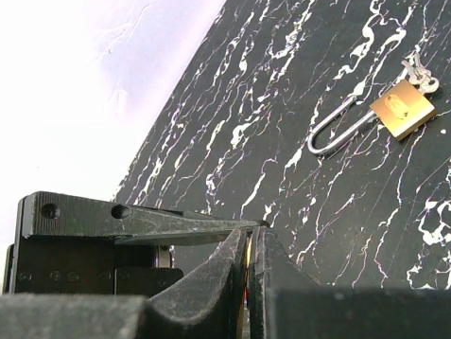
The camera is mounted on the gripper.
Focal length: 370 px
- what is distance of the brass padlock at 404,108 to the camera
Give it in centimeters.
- 36.4 centimeters.
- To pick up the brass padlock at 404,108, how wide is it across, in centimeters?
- 4.6 centimeters.
